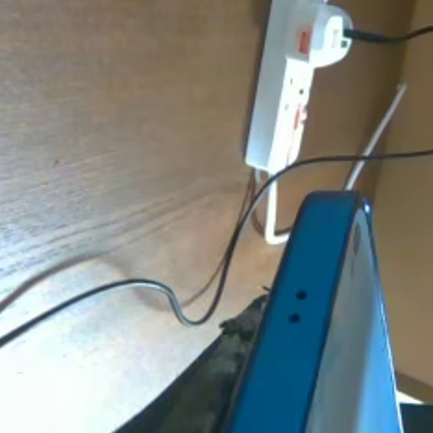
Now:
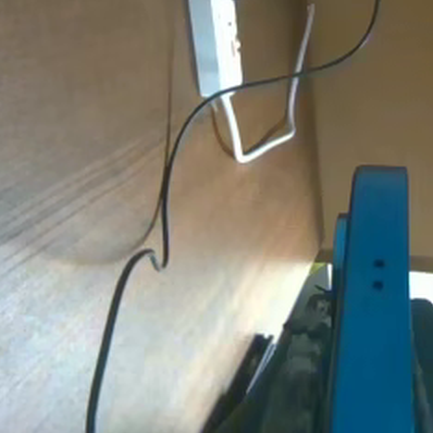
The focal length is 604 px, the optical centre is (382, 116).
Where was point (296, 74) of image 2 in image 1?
[365, 158]
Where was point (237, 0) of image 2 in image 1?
[317, 69]
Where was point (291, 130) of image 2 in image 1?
hidden
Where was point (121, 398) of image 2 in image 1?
out of view
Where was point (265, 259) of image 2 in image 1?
hidden
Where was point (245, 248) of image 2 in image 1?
hidden
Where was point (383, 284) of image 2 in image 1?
on the gripper
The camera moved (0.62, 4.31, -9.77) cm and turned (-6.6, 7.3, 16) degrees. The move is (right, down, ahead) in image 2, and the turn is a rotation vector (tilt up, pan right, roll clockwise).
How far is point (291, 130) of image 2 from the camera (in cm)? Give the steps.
In image 1: hidden, so can't triangulate
Depth by eye ≈ 89.4 cm
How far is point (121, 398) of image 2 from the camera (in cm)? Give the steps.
In image 1: out of view, so can't triangulate
Depth by eye ≈ 47.1 cm
